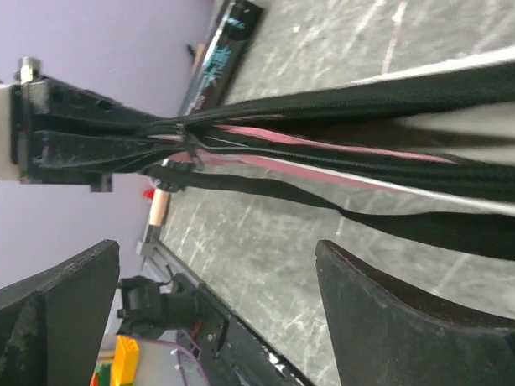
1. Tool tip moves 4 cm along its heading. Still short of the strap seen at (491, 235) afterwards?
Yes.
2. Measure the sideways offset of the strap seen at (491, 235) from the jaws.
21.3 cm right.
